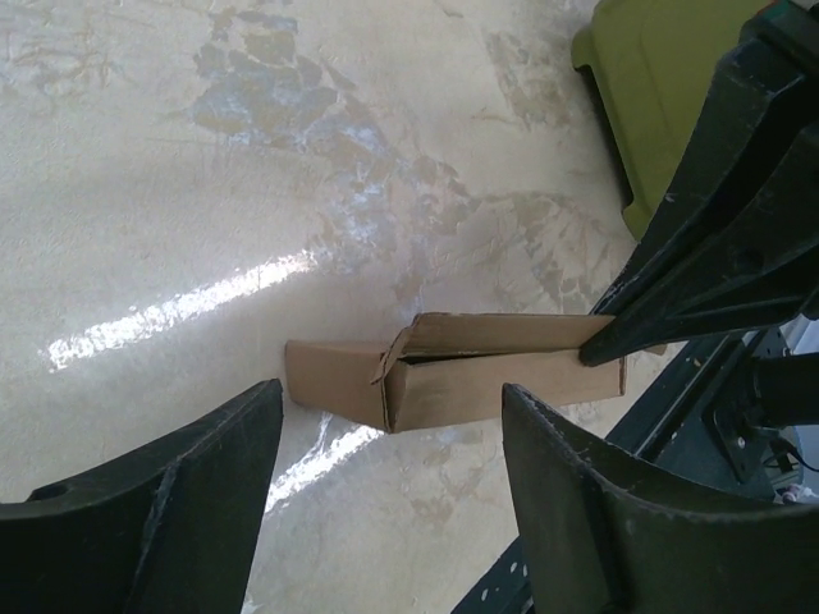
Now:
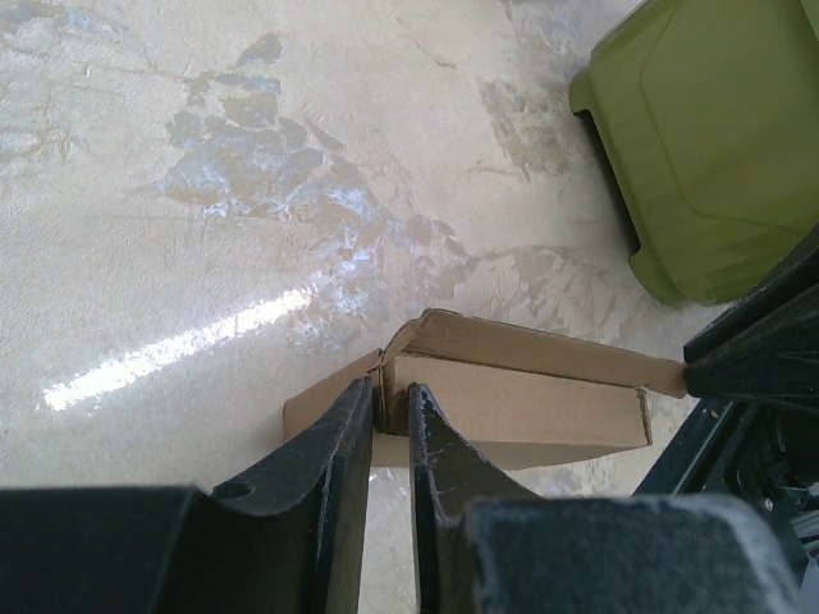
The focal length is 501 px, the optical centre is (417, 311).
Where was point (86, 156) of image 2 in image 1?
[122, 81]
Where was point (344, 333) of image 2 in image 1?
[356, 258]
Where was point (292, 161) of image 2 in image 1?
[308, 98]
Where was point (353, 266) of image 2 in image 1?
[364, 199]
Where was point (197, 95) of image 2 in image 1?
[221, 30]
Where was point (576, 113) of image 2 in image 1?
[577, 68]
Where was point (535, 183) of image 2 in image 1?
[535, 133]
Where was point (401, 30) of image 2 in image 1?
out of view
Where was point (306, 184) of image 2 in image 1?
[321, 120]
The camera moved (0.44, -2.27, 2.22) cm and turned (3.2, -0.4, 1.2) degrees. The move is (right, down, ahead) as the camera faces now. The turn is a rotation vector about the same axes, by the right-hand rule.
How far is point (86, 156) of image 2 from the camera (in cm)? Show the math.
Match in image 1: (122, 81)
Lens distortion: small
With the camera's turn undone = (122, 81) rotated by (-3.2, 0.4, -1.2) degrees = (129, 121)
Parallax in x = 129 - 86 = 43 px
Pixels from centre = 129 - 417 = -288 px
Depth = (focal length * move right - pixels from centre * move ahead) / parallax = (501 * 0.44 - (-288) * 2.22) / 43 = (220.44 - (-639.36)) / 43 = 859.8 / 43 = 20.0 cm
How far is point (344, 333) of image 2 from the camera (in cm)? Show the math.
Match in image 1: (356, 258)
Lens distortion: small
With the camera's turn undone = (356, 258) rotated by (-3.2, 0.4, -1.2) degrees = (359, 287)
Parallax in y = 287 - 333 = -46 px
Pixels from centre = 287 - 311 = -24 px
Depth = (focal length * move down - pixels from centre * move ahead) / parallax = (501 * (-2.27) - (-24) * 2.22) / (-46) = (-1137.27 - (-53.28)) / (-46) = -1083.99 / (-46) = 23.6 cm
